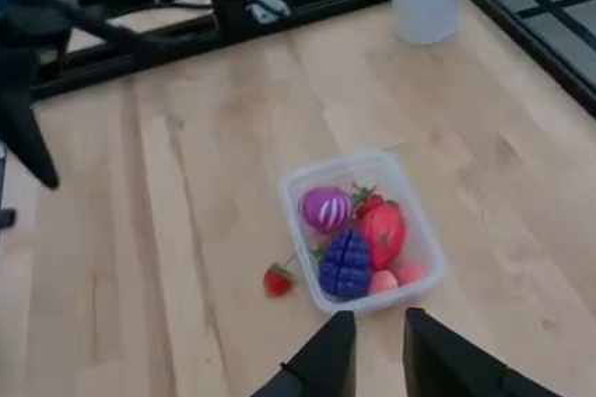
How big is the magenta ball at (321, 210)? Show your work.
Physical size ≈ 5.2 cm
Edges: (300, 210), (351, 210)
Size in the image = 351 - 300 = 51 px
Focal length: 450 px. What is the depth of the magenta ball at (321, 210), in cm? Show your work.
Depth = focal length · physical size / size in the image = 450 · 5.2 / 51 = 45.9 cm
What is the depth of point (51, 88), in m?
0.67
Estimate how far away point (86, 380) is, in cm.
41.8
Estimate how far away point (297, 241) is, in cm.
41.8
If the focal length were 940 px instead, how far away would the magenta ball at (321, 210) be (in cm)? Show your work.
Depth = focal length · physical size / size in the image = 940 · 5.2 / 51 = 95.8 cm
